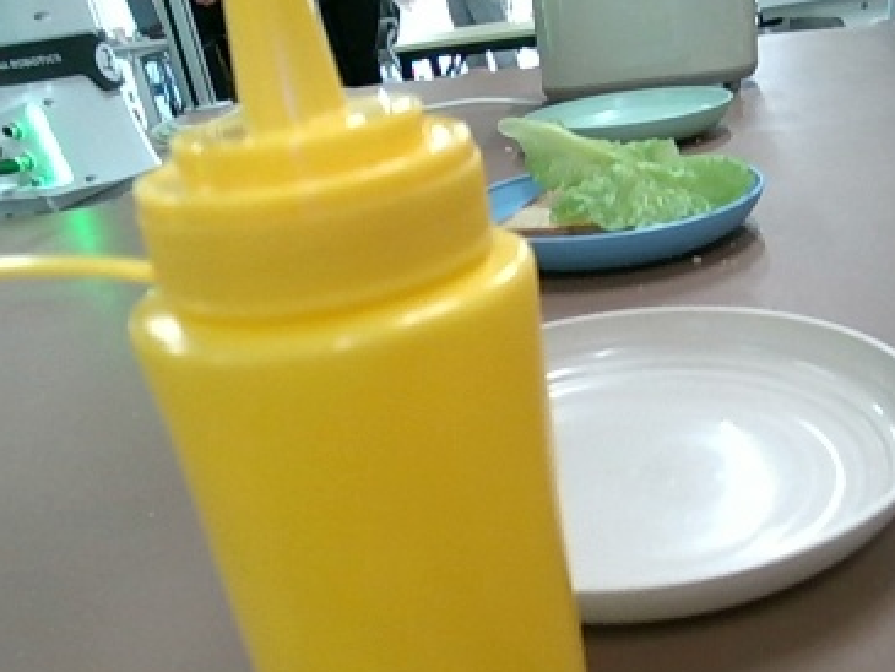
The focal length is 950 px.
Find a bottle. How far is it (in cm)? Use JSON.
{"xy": [337, 324], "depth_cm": 9.7}
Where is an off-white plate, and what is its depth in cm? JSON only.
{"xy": [741, 445], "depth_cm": 33.2}
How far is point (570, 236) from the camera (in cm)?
55.2
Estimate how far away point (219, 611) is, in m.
0.29
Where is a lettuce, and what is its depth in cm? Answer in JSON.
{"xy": [609, 187], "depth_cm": 54.8}
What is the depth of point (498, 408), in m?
0.11
